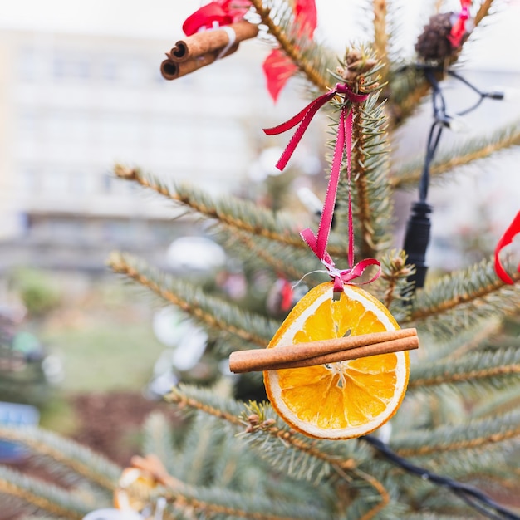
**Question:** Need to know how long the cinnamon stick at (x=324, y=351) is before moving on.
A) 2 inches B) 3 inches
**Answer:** B

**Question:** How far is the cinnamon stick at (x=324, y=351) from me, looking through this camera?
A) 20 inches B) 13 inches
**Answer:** B

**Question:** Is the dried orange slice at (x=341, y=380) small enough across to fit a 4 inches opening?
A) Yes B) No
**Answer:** A

